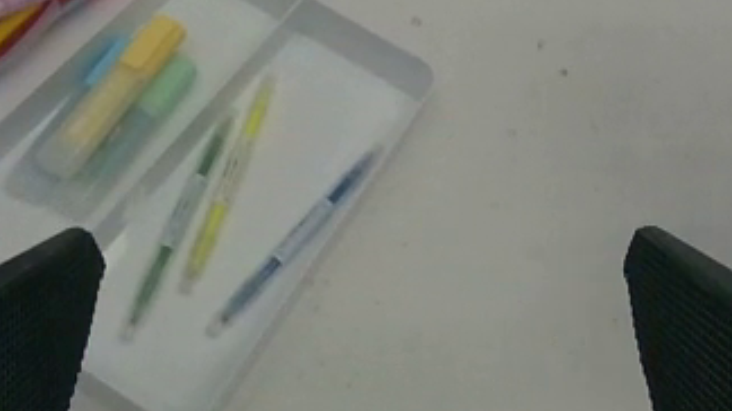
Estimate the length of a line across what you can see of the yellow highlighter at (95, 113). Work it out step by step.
Physical size ≈ 11.4 cm
Opposite edges: (47, 173), (173, 19)
Size in pixels = √((173 − 47)² + (173 − 19)²) = 199 px
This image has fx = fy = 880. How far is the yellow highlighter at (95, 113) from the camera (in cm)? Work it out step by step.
Distance from the camera = focal length × physical size ÷ size in pixels = 880 × 11.4 ÷ 199 = 50.4 cm
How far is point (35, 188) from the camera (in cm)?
47.8
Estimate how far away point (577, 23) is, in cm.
63.9
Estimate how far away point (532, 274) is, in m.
0.516
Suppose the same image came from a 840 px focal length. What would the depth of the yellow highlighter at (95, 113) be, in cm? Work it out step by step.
Distance from the camera = focal length × physical size ÷ size in pixels = 840 × 11.4 ÷ 199 = 48.1 cm
